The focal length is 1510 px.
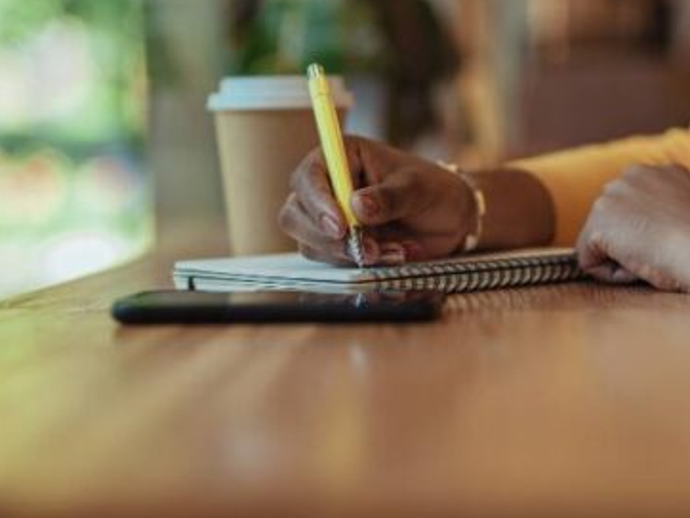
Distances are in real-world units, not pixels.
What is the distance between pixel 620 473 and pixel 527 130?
8.42 feet

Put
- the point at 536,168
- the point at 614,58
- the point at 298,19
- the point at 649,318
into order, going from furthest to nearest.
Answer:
the point at 614,58
the point at 298,19
the point at 536,168
the point at 649,318

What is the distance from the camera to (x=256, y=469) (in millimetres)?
413

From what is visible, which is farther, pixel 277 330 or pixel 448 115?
pixel 448 115

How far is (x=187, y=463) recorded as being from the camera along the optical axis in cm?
42

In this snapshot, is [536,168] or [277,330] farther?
[536,168]

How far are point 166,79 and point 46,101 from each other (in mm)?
439

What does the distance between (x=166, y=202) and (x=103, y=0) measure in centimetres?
42

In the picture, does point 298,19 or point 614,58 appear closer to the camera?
point 298,19

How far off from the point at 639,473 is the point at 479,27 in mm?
3542

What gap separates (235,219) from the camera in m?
1.22

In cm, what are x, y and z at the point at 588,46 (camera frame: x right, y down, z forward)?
(72, -63, 451)

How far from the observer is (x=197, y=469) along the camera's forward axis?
0.41 meters

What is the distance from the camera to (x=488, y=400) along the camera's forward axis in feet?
1.70

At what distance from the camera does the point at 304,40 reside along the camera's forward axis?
224 cm

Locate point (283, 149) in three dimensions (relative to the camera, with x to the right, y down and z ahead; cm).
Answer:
(-5, -9, 120)

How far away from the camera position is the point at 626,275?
985 millimetres

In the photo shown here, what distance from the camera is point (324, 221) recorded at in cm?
97

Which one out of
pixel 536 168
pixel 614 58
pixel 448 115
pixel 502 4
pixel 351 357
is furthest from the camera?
pixel 502 4

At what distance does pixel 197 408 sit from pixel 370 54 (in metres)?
1.86

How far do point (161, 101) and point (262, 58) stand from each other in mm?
227

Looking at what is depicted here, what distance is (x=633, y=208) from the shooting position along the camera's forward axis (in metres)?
1.00

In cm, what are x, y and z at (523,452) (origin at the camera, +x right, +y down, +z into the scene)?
(5, 6, 43)
